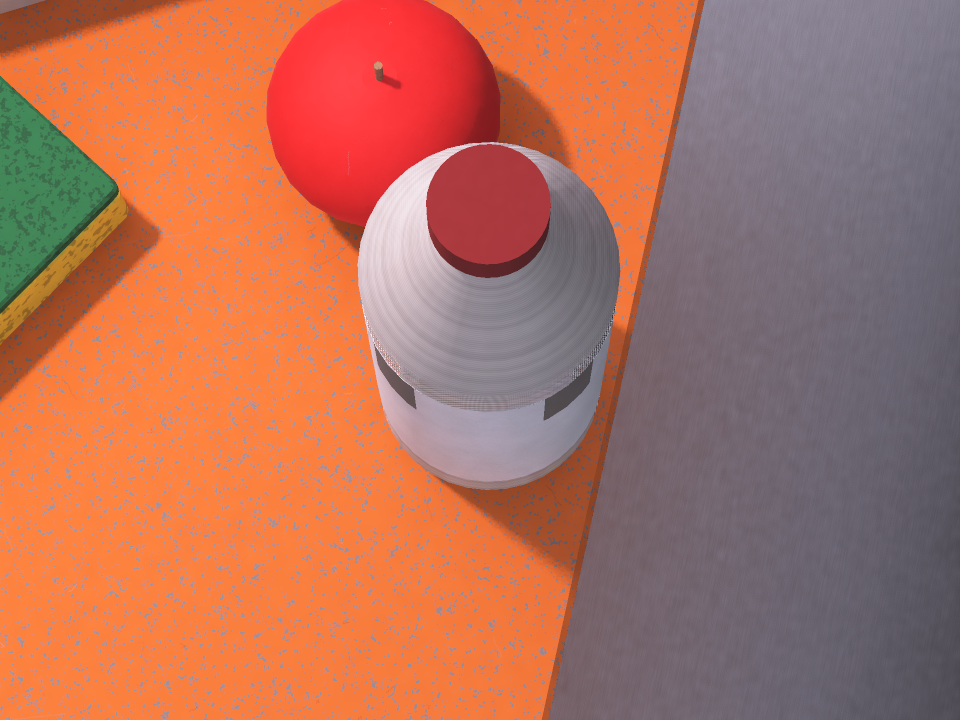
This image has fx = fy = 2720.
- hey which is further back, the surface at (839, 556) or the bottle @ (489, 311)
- the surface at (839, 556)
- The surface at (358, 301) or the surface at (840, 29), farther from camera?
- the surface at (840, 29)
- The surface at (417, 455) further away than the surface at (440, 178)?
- yep
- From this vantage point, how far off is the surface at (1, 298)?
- 824 millimeters
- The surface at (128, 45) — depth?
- 873 millimeters
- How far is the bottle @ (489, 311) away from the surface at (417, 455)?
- 154 millimeters
